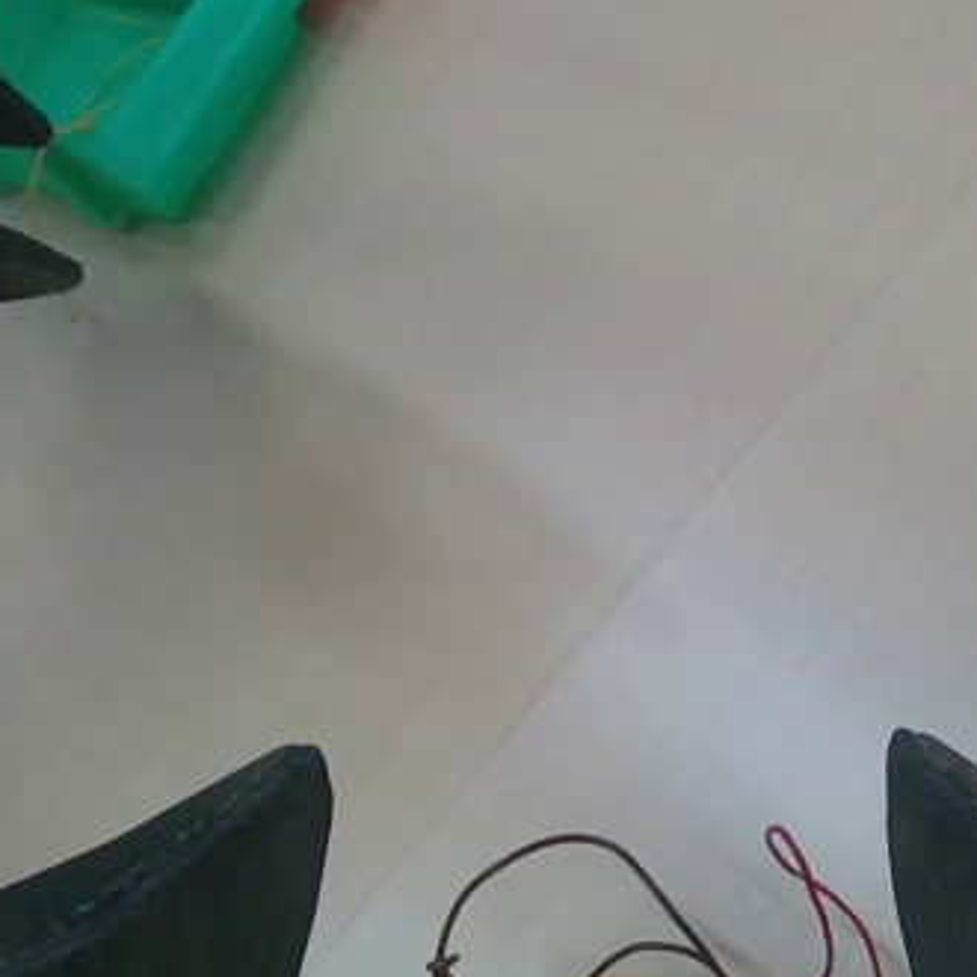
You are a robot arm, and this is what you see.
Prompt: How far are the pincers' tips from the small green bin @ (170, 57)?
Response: around 381 mm

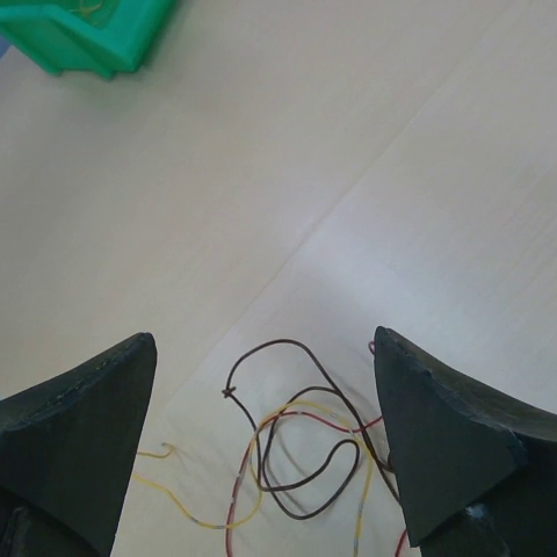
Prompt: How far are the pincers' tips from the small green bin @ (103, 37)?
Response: around 339 mm

